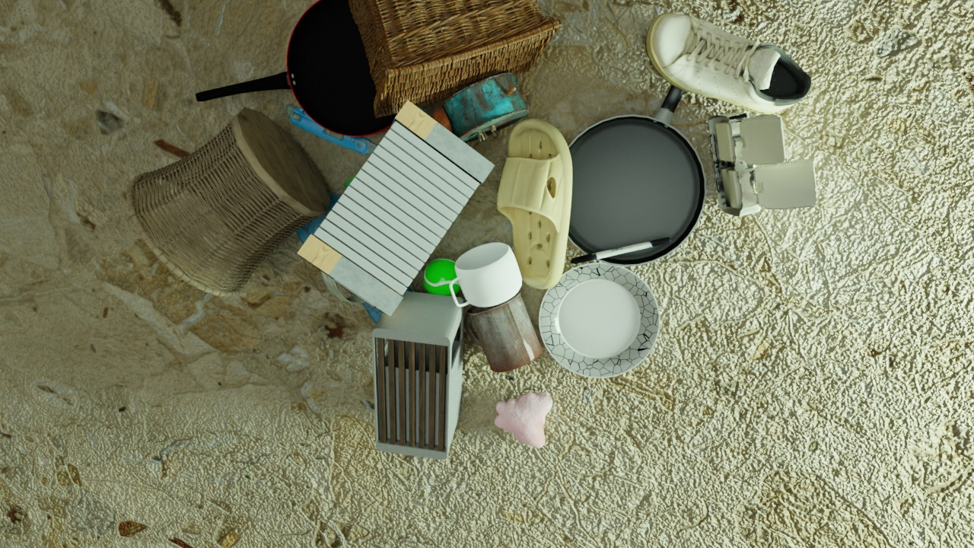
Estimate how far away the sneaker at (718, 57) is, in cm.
94.1
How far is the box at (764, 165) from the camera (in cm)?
96.0
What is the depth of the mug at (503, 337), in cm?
111.0
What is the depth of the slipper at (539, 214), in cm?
104.3
